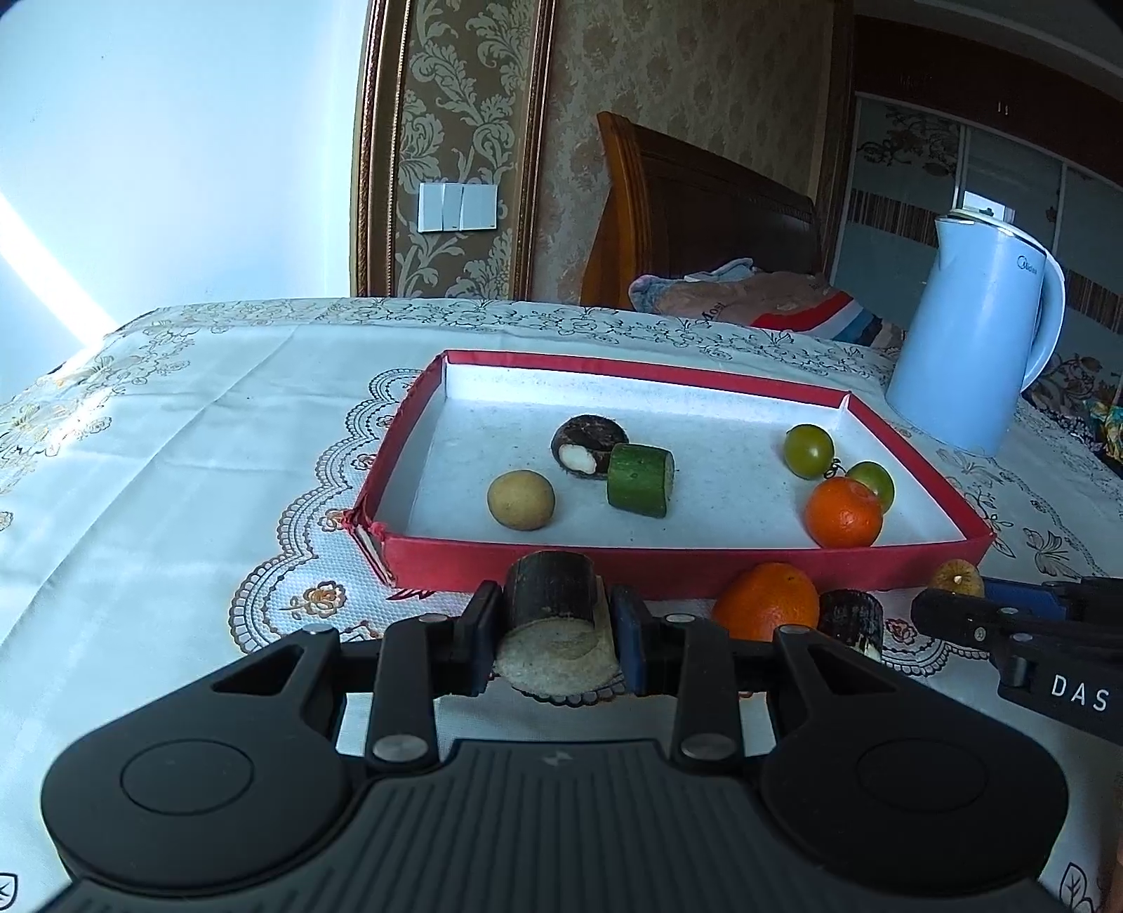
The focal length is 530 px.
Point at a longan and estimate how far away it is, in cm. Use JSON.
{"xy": [520, 499], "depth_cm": 23.0}
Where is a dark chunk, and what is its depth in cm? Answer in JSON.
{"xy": [578, 447], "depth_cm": 27.5}
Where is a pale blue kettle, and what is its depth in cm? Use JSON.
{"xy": [975, 338], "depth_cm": 37.3}
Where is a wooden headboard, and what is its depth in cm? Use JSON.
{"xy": [694, 218], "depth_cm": 133.5}
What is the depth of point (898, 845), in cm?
3.6
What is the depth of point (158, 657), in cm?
14.8
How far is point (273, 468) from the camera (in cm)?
26.2
